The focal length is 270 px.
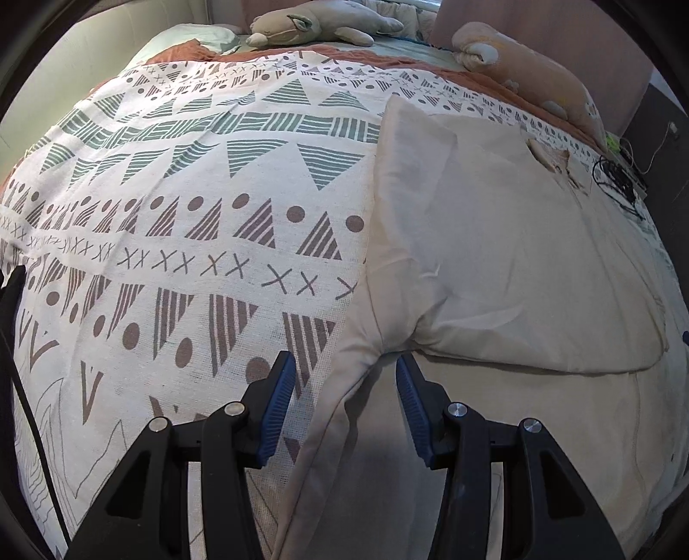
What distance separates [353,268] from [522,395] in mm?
136

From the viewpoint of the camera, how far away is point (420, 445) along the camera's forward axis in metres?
0.075

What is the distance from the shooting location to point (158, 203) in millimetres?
183

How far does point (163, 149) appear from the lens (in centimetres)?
23.1

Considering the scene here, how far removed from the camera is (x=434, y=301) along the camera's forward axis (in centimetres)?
13.7

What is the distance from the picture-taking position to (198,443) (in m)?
0.064

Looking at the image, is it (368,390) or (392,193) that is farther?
(392,193)

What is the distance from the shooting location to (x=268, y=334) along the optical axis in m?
0.137

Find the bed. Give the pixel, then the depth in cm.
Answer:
(172, 215), 17.7 cm

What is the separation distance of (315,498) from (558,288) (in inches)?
9.01

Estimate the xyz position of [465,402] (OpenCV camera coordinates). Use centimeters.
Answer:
(6.7, 6.0, 12.5)

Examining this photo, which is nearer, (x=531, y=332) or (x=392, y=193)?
(x=531, y=332)

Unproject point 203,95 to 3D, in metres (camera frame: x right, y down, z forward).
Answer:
(-0.237, -0.331, 0.310)

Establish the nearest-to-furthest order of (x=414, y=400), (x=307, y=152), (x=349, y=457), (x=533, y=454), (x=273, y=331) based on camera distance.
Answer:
(x=533, y=454) < (x=414, y=400) < (x=349, y=457) < (x=273, y=331) < (x=307, y=152)

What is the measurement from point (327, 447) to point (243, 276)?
0.107 m

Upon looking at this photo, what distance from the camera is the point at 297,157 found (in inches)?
8.82

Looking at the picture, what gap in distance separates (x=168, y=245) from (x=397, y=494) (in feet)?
0.694

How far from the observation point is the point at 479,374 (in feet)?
0.439
